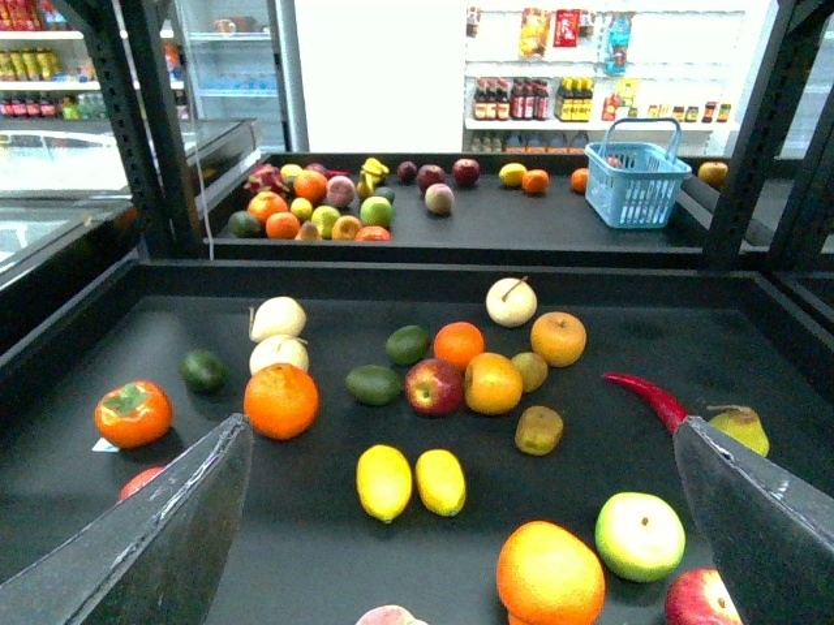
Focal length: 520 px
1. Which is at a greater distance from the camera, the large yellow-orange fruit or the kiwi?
kiwi
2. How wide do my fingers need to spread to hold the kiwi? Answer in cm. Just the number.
5.6
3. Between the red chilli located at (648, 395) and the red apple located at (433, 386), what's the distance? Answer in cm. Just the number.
31.2
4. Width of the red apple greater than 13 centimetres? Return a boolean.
false
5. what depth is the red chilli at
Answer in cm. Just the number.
73.9
